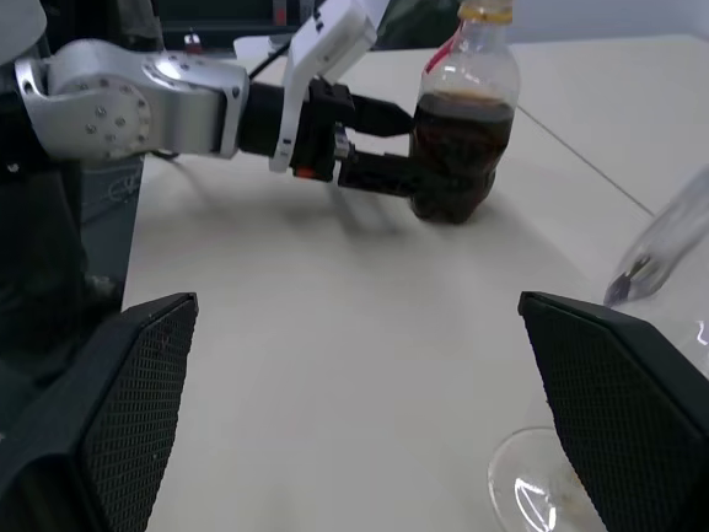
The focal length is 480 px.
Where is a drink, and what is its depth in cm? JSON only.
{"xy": [461, 129], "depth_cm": 33.9}
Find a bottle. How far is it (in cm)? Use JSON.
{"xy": [470, 89], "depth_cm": 33.0}
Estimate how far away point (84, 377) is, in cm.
6.5
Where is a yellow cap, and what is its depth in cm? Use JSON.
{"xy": [489, 3], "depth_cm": 31.1}
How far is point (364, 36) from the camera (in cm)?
30.7
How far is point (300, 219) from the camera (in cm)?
38.4
